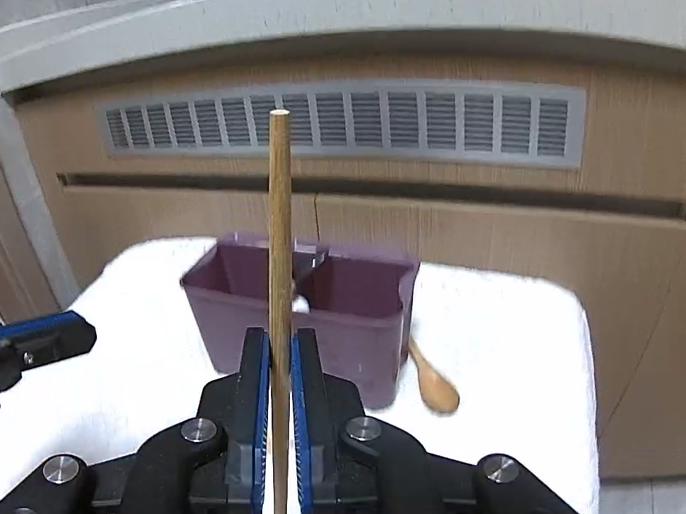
Question: If this photo were printed as a transparency, would the grey vent grille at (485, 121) appear on the left or right when viewed face-up?
Answer: right

Question: On a centred gripper, which side is a bumper pad against the grey vent grille least needed, left or right?
Answer: left

